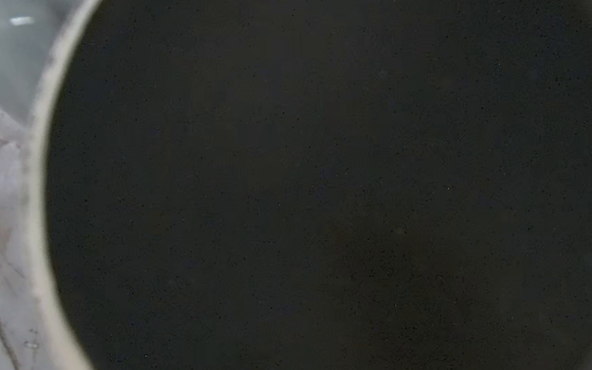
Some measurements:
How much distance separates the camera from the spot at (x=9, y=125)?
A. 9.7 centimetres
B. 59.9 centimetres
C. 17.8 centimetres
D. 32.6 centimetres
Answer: C. 17.8 centimetres
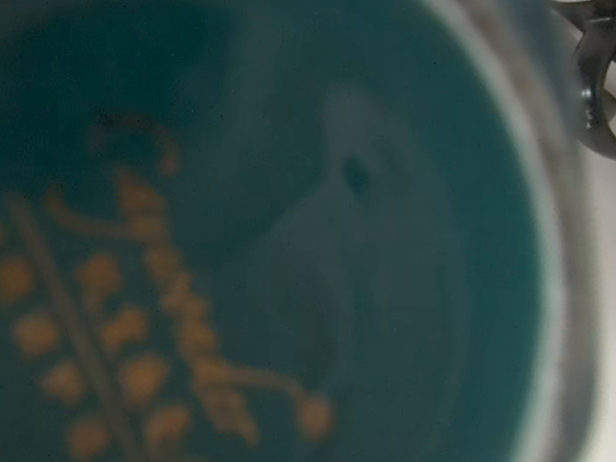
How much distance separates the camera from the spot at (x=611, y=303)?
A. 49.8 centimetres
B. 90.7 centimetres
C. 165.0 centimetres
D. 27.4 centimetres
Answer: D. 27.4 centimetres
